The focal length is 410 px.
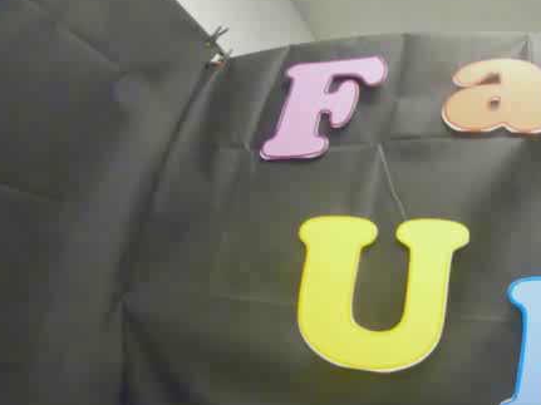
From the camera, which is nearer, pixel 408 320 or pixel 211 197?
pixel 408 320

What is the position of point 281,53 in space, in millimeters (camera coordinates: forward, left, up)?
(1210, 17, 527)

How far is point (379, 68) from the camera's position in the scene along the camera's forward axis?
3.271 ft

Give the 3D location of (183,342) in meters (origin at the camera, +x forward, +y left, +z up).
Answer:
(0.877, 0.226, -0.337)

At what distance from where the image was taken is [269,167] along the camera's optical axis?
101.2 cm

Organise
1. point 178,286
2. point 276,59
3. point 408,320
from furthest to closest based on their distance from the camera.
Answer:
point 276,59
point 178,286
point 408,320

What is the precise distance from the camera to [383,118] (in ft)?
3.034

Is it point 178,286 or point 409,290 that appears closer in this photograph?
point 409,290

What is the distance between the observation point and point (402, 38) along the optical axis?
104.0cm

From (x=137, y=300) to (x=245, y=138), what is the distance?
53.6 centimetres

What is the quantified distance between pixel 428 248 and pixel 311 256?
0.243 meters

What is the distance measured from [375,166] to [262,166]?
29.4 cm

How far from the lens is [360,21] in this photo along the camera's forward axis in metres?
2.520

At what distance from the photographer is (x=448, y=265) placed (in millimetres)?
676

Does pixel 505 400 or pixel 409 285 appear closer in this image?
pixel 505 400

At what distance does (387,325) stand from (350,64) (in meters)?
0.776

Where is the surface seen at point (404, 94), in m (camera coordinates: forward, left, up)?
(0.930, -0.302, 0.309)

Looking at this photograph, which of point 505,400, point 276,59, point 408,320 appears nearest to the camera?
point 505,400

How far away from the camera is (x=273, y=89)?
1.152 meters

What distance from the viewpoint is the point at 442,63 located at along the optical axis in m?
0.927

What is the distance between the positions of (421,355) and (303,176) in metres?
0.529

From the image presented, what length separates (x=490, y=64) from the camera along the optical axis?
33.56 inches

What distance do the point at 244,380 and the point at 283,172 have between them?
0.537 m
